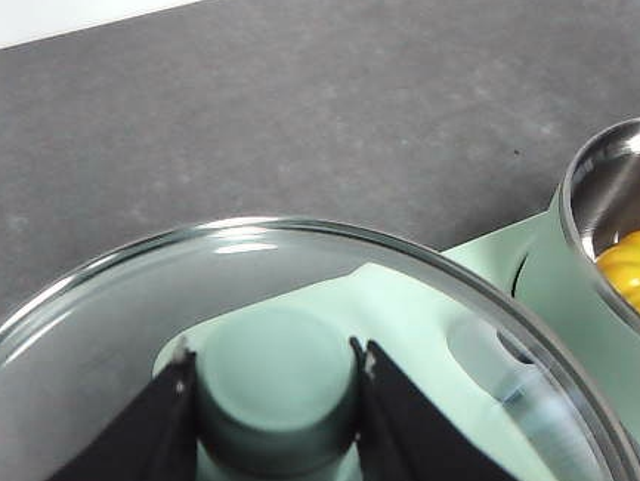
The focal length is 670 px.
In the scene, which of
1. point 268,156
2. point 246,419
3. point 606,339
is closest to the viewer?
point 246,419

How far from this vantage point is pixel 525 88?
1.899ft

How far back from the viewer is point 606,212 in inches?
14.15

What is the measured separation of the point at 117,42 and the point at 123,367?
1.563 feet

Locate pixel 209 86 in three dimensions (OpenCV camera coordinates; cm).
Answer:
(-9.3, -12.9, 55.2)

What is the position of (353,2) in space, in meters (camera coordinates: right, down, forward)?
(0.033, -0.229, 0.641)

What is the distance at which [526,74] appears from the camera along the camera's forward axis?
1.936 ft

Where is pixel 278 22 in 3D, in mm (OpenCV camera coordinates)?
(-38, -202, 613)

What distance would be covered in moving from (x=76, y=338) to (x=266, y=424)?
0.083 meters

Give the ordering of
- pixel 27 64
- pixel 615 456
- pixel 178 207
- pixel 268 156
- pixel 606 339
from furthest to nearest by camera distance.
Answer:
pixel 27 64
pixel 268 156
pixel 178 207
pixel 606 339
pixel 615 456

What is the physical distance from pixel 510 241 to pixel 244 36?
32.3 cm

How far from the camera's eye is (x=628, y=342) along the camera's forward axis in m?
0.285

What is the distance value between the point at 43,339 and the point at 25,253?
0.984ft

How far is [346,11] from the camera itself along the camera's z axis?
0.631 m

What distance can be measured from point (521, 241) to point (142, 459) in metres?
0.347

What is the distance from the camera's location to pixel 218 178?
49.2 cm

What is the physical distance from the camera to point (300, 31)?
0.607 m

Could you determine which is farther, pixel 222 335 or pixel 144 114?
pixel 144 114

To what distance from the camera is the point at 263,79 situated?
563 millimetres

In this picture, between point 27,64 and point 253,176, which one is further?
point 27,64

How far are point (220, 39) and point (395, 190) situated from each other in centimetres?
22.5

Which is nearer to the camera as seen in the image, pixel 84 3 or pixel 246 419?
pixel 246 419

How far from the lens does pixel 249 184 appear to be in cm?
49.0
